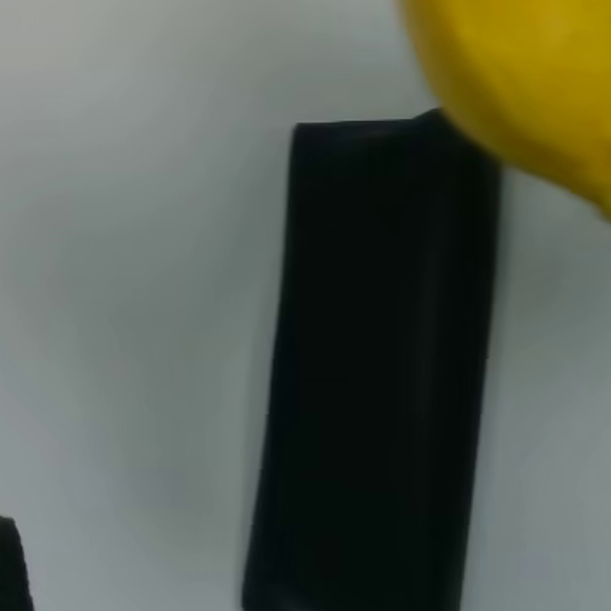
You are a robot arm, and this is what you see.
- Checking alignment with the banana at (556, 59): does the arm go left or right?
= right
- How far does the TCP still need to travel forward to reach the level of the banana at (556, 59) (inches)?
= 3.0
